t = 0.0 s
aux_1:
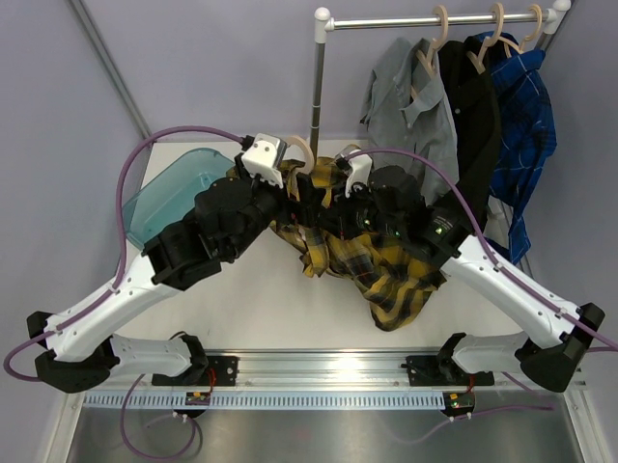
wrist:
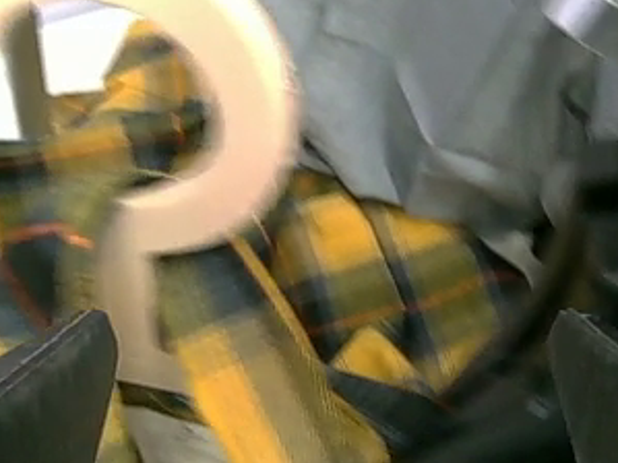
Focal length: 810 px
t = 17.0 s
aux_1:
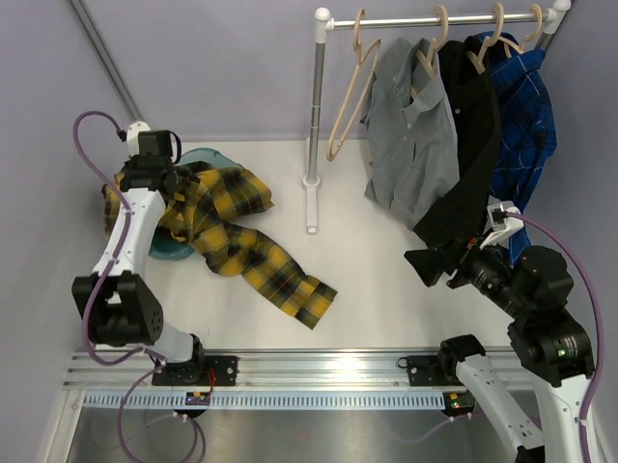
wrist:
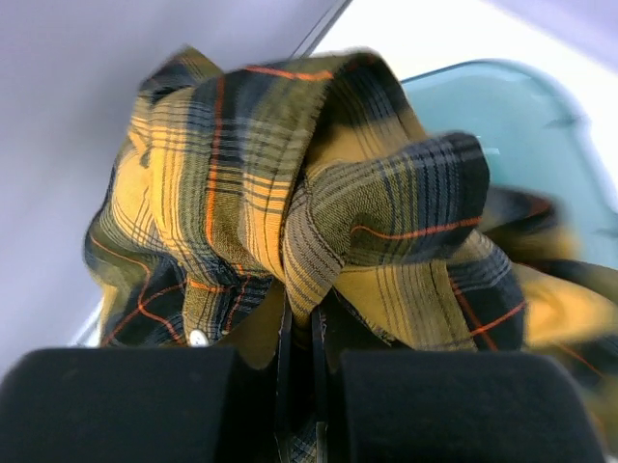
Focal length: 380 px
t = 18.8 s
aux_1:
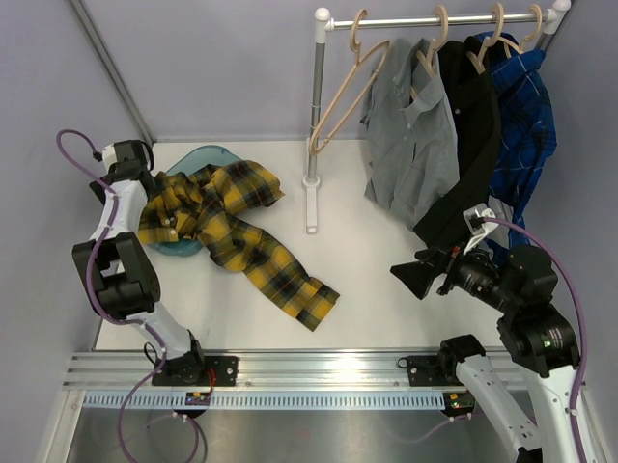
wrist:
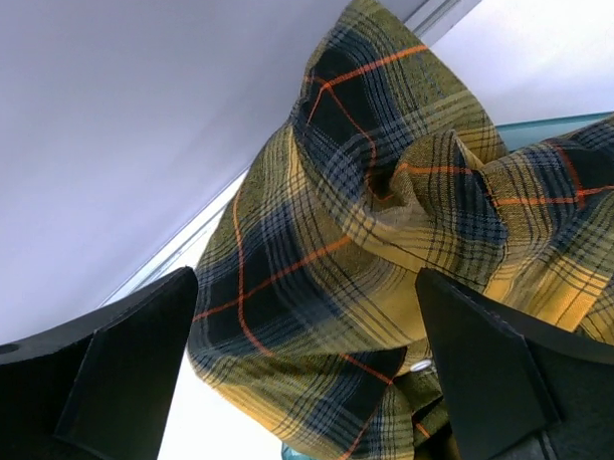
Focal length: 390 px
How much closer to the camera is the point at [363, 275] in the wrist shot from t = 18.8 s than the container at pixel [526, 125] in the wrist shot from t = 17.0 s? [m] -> 0.199 m
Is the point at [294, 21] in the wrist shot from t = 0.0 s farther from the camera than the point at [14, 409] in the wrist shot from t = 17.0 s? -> Yes
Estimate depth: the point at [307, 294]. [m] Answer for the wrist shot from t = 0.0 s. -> 0.577 m
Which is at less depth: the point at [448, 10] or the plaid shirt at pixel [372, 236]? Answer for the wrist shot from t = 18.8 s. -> The plaid shirt at pixel [372, 236]
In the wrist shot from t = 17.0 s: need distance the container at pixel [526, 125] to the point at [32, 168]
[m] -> 0.404 m
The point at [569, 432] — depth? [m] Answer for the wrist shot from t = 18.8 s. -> 0.064 m
